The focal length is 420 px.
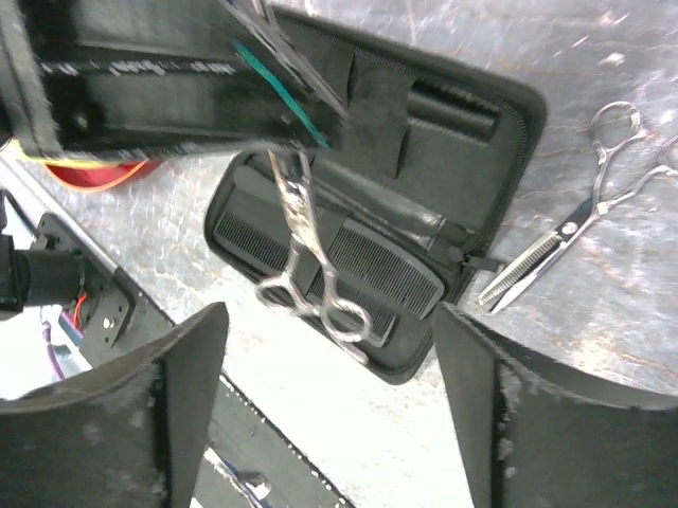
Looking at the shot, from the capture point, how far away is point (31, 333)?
527mm

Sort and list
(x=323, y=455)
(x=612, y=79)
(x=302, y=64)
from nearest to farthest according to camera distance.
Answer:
1. (x=302, y=64)
2. (x=612, y=79)
3. (x=323, y=455)

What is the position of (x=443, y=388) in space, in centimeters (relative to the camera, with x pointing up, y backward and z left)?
(-9.3, -28.5, -7.3)

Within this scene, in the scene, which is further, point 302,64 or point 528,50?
point 528,50

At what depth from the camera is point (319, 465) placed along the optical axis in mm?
329

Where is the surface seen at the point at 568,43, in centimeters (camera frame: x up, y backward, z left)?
(13.1, -25.5, -14.4)

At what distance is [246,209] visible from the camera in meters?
0.359

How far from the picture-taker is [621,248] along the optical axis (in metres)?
0.239

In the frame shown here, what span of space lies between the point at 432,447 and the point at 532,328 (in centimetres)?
10.8

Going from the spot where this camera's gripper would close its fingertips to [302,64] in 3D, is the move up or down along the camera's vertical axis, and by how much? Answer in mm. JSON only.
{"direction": "up", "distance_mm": 75}

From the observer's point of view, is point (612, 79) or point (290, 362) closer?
point (612, 79)

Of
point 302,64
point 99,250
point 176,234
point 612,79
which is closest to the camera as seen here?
point 302,64

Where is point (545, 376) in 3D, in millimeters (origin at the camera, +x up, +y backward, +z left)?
(-24, -82, -42)

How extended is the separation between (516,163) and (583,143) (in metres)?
0.057

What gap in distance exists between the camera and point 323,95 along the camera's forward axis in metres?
0.120

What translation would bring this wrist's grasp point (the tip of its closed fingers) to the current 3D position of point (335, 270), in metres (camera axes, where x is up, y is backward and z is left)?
(0.009, -0.166, -0.001)

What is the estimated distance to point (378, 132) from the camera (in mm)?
278

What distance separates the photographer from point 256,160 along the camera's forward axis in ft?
1.173

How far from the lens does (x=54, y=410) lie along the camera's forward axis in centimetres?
6.0

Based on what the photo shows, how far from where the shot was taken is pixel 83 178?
462 millimetres

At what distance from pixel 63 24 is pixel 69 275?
0.422m

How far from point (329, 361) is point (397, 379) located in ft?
0.203

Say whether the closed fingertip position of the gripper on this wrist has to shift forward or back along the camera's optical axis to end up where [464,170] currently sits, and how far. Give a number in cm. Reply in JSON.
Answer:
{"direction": "forward", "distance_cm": 10.3}

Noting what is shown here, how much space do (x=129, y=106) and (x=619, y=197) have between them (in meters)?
0.255

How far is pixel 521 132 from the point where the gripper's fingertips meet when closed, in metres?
0.147

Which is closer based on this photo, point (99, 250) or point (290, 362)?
point (290, 362)

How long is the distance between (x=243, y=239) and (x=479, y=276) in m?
0.194
